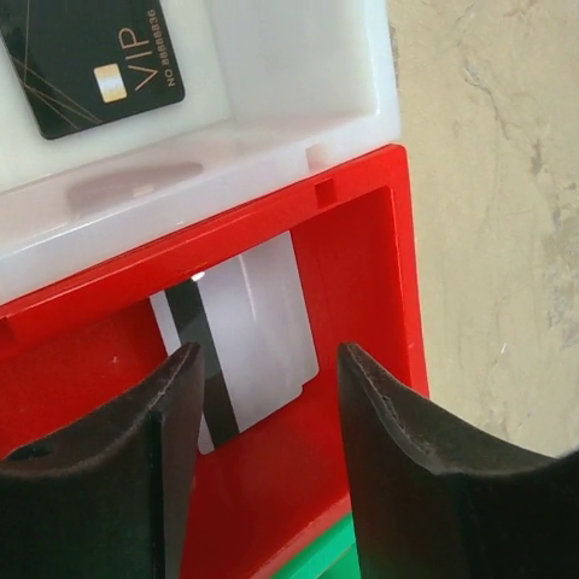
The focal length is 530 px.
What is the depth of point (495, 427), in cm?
40.5
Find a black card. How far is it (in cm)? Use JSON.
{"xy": [89, 47], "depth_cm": 16.7}
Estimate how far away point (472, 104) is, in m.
0.30
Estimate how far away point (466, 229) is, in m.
0.32
